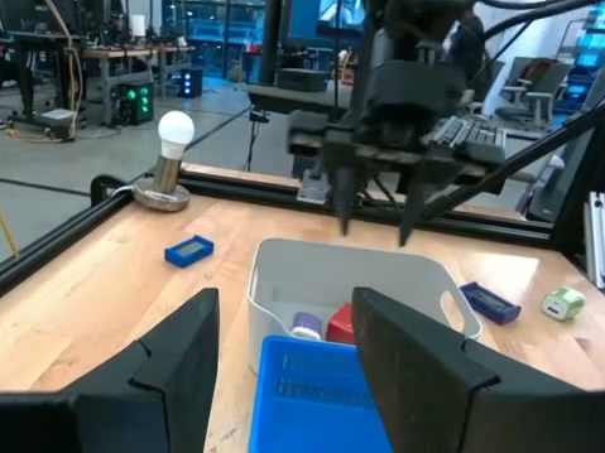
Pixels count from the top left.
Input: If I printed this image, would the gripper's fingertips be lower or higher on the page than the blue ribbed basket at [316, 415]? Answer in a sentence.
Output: The gripper's fingertips are higher in the image.
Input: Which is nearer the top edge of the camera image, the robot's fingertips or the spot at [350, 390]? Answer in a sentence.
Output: The robot's fingertips are nearer the top of the camera image than the spot at [350, 390].
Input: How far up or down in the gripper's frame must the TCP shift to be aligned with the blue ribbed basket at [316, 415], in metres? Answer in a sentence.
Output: For the arm to point straight at the blue ribbed basket at [316, 415], its up/down shift in the gripper's own frame is 0.201 metres down.
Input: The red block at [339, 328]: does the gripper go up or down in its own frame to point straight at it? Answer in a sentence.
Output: For pointing at the red block at [339, 328], the required vertical shift in the gripper frame is down.
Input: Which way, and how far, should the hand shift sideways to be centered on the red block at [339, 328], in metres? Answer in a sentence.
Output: I need to move sideways to line up with the red block at [339, 328], and the move is 0.080 metres right.
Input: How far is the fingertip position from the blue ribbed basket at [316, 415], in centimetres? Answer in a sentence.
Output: The blue ribbed basket at [316, 415] is located 26.4 centimetres from the end effector's fingertips.
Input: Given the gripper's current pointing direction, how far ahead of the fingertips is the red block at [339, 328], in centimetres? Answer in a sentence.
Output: Along the gripper's pointing direction, the red block at [339, 328] lies ahead of the fingertips by 24.8 centimetres.
